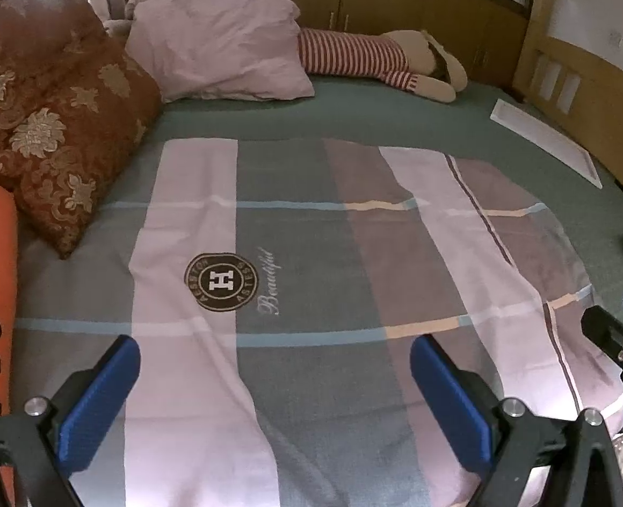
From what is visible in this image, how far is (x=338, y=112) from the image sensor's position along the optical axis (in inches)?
28.54

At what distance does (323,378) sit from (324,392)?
14mm

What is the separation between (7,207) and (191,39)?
23.90 inches

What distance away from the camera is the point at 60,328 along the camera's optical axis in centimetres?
26.8

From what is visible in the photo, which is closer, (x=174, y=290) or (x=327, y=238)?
(x=174, y=290)

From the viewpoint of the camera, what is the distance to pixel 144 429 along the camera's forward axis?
0.228 m

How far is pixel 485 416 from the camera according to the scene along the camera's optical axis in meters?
0.070

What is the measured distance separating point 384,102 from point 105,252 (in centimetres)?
78.3

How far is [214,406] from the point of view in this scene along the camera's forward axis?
0.257 metres

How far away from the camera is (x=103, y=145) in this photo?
0.373m

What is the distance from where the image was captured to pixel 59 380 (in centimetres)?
23.1

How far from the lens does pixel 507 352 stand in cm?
33.8

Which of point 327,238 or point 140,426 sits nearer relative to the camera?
point 140,426

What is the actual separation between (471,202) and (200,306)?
0.486 meters

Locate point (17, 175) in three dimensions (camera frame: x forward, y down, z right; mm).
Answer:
(273, -95, -351)

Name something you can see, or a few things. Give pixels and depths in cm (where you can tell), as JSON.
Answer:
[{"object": "red floral cushion", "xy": [24, 104], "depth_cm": 26.1}, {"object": "pink pillow", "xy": [223, 50], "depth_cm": 66.3}, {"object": "plaid sheet", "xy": [319, 276], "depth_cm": 38.1}, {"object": "striped plush toy", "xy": [384, 55], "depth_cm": 91.9}, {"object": "flat white tray-like panel", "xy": [550, 141]}]

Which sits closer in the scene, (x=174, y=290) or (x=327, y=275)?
(x=174, y=290)

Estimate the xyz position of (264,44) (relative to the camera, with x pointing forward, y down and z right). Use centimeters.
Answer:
(71.8, -53.4, -10.7)
